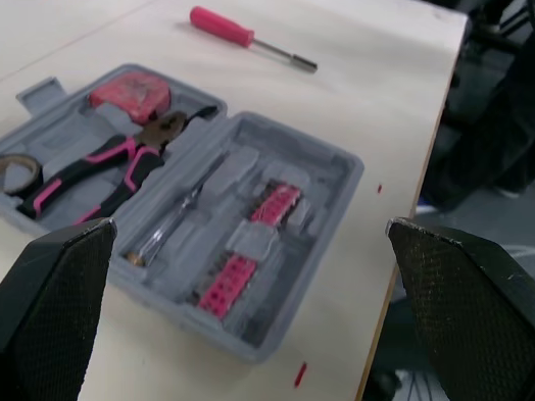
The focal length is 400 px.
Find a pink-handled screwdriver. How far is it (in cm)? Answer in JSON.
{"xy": [205, 19], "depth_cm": 48.1}
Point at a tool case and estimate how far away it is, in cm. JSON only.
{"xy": [232, 272], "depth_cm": 24.2}
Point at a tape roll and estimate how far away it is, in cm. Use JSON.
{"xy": [14, 174], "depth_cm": 28.0}
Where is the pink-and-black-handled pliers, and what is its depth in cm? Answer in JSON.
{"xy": [141, 149], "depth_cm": 30.6}
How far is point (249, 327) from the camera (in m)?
0.229
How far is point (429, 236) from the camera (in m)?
0.085
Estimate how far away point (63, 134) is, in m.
0.320
